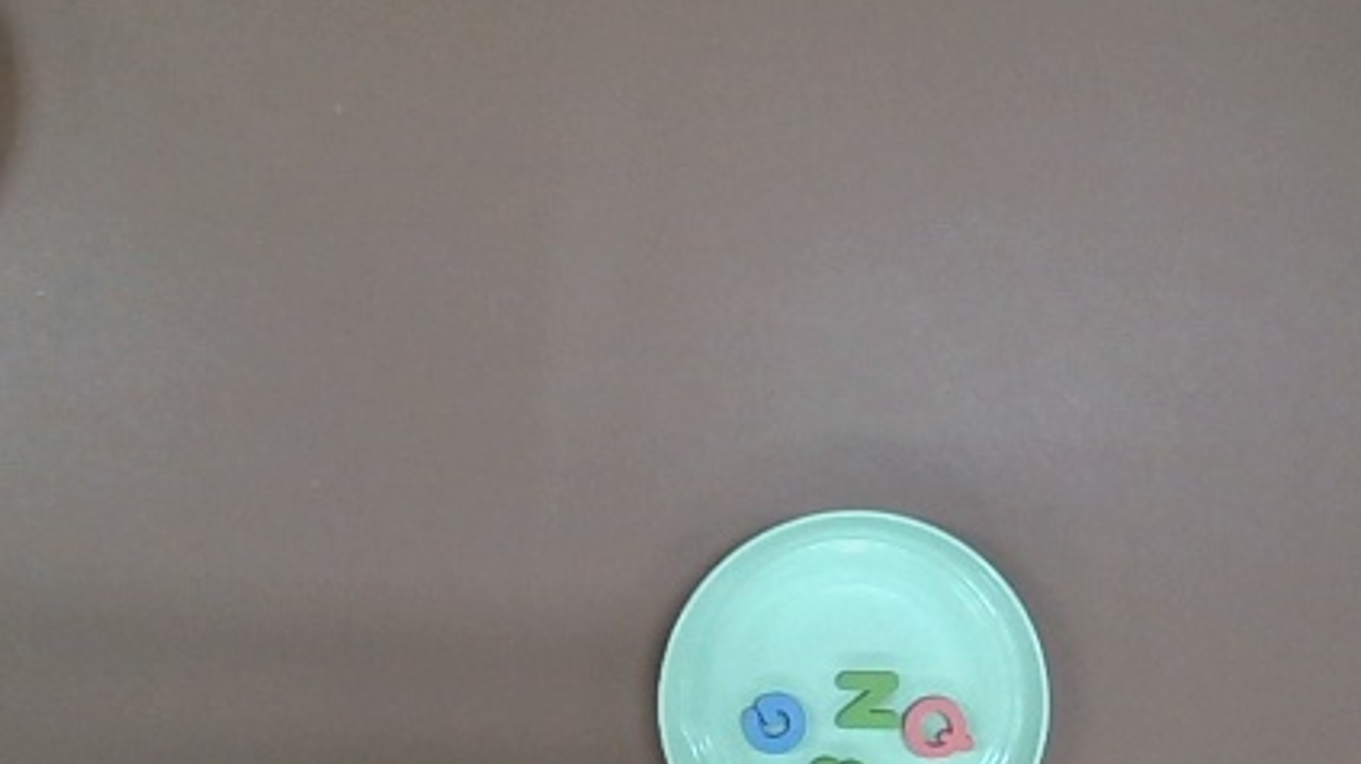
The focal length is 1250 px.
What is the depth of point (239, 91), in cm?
64.6
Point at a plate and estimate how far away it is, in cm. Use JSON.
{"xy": [852, 691], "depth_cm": 64.9}
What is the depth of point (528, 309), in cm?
64.9
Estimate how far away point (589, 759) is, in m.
0.655
